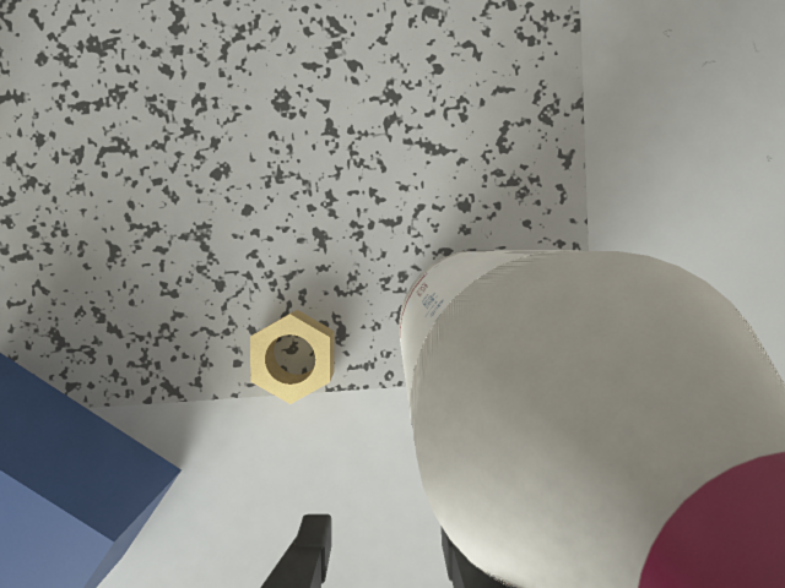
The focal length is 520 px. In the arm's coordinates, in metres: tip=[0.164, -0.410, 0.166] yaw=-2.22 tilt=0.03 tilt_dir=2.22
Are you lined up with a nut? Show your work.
Nut: at (282, 379)
Where the gripper would land: (387, 410)
Error right in the image ≈ -0.043 m
Error up in the image ≈ 0.017 m
Image right, in the arm's axes = (cos(yaw), sin(yaw)) = (cos(-2.22), sin(-2.22)) = (-0.605, -0.797)
Image up, in the arm's axes = (-sin(yaw), cos(yaw)) = (0.797, -0.605)
Move = error right × image right + error up × image up = -0.043 × (-0.605, -0.797) + 0.017 × (0.797, -0.605) = (0.040, 0.024) m
New position = tip + move = (0.164, -0.410) + (0.040, 0.024) = (0.204, -0.386) m
Length of the move = √(0.040² + 0.024²) = 0.047 m
Lined up (within 0.02 m)? 0.047 ≥ 0.02, so no
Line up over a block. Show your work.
Block: at (68, 486)
Where the gripper would land: (387, 410)
Error right in the image ≈ -0.112 m
Error up in the image ≈ -0.011 m
Image right, in the arm's axes = (cos(yaw), sin(yaw)) = (cos(-2.22), sin(-2.22)) = (-0.605, -0.797)
Image up, in the arm's axes = (-sin(yaw), cos(yaw)) = (0.797, -0.605)
Move = error right × image right + error up × image up = -0.112 × (-0.605, -0.797) + (-0.011) × (0.797, -0.605) = (0.059, 0.096) m
New position = tip + move = (0.164, -0.410) + (0.059, 0.096) = (0.223, -0.314) m
Length of the move = √(0.059² + 0.096²) = 0.113 m
Lined up already (within 0.02 m)? 0.113 ≥ 0.02, so no
